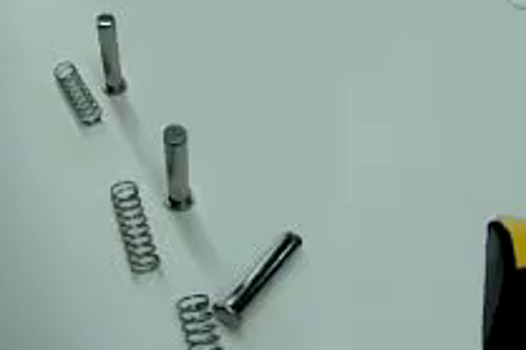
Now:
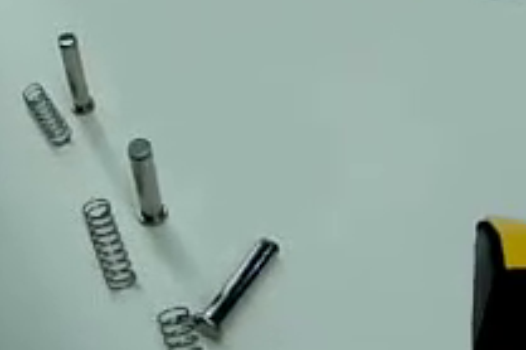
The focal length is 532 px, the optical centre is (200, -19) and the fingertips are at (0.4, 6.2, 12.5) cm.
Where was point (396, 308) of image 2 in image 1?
[408, 306]
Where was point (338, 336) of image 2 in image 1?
[352, 331]
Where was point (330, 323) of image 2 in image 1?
[346, 318]
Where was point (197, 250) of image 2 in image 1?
[221, 238]
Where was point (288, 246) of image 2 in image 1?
[309, 240]
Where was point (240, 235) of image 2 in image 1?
[265, 226]
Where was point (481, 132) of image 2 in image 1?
[500, 137]
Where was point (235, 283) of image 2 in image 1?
[257, 273]
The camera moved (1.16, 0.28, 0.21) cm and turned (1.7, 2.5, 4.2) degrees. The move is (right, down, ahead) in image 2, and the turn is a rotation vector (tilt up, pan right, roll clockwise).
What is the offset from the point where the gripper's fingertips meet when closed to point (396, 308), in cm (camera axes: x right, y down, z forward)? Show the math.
Match in image 1: (408, 306)
Lens distortion: too large to triangulate
Depth by eye ≈ 21.0 cm
Right of the camera ≈ 9.5 cm
Down from the camera ≈ 15.8 cm
From the fingertips = (right, down, depth) - fingertips = (9.5, 15.8, 21.0) - (0.4, 6.2, 12.5) = (9.1, 9.6, 8.5) cm
Between the fingers? no
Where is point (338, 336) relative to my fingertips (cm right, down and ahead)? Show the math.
Match in image 1: (352, 331)
Lens distortion: too large to triangulate
Depth by eye ≈ 20.2 cm
Right of the camera ≈ 6.4 cm
Down from the camera ≈ 16.5 cm
From the fingertips = (right, down, depth) - fingertips = (6.4, 16.5, 20.2) - (0.4, 6.2, 12.5) = (6.0, 10.3, 7.7) cm
Between the fingers? no
